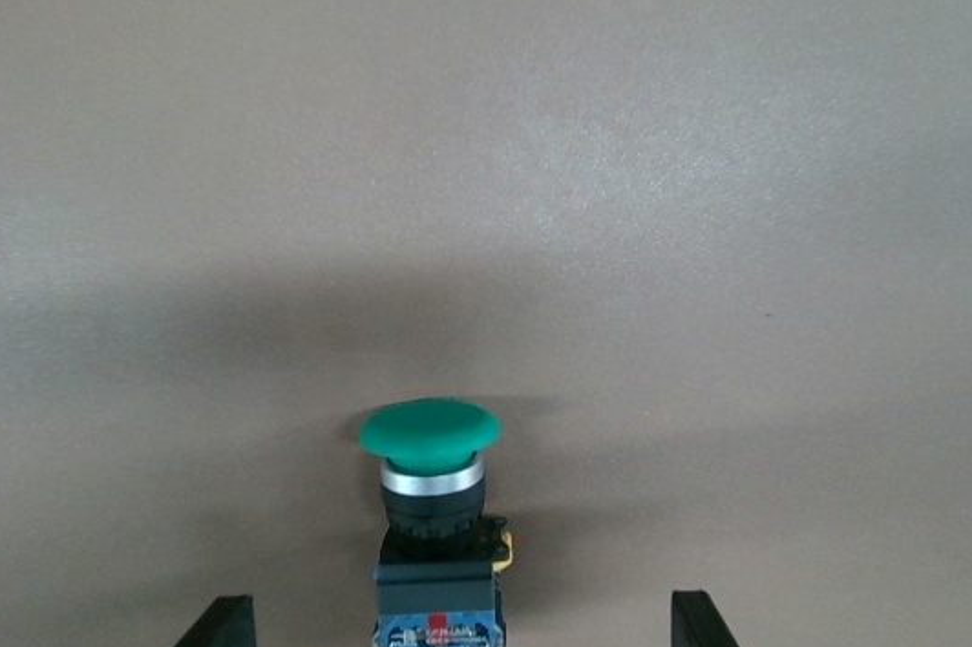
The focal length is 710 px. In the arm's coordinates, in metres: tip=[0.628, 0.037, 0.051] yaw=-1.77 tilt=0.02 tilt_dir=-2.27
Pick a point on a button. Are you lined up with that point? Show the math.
Button: at (441, 587)
Going straight down, the gripper lands at: (467, 549)
Error right in the image ≈ -0.008 m
Error up in the image ≈ -0.010 m
Image right, in the arm's axes = (cos(yaw), sin(yaw)) = (cos(-1.77), sin(-1.77)) = (-0.198, -0.980)
Image up, in the arm's axes = (-sin(yaw), cos(yaw)) = (0.980, -0.198)
Move = error right × image right + error up × image up = -0.008 × (-0.198, -0.980) + (-0.010) × (0.980, -0.198) = (-0.008, 0.010) m
Target = tip + move = (0.628, 0.037) + (-0.008, 0.010) = (0.620, 0.047) m
Distance to move = √((-0.008)² + 0.010²) = 0.013 m
Lined up (within 0.02 m)? 0.013 < 0.02, so yes
